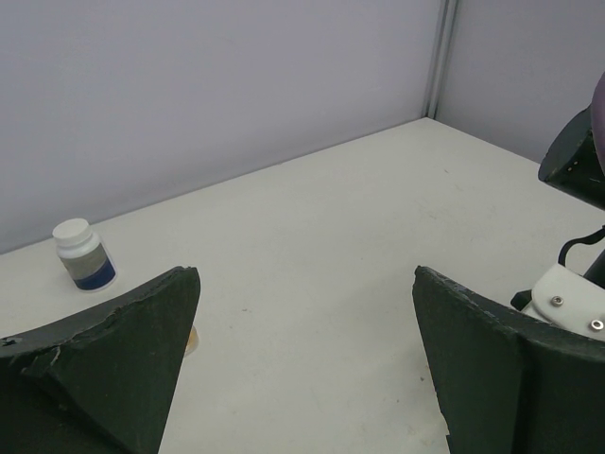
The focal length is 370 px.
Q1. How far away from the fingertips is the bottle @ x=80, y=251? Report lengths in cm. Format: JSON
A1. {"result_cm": 38.2}

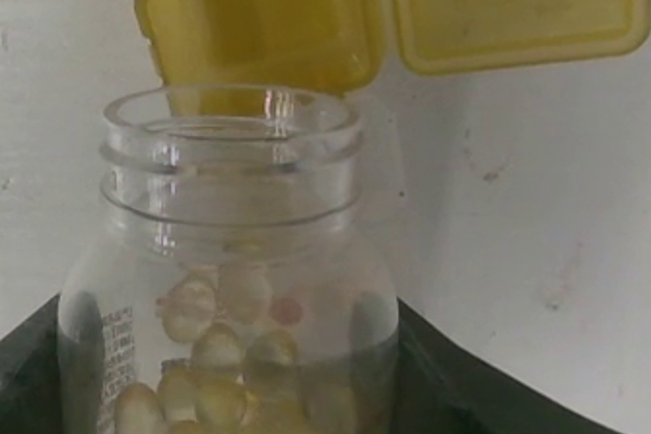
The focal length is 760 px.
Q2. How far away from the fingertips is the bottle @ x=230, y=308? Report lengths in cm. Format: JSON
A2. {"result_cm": 5.3}

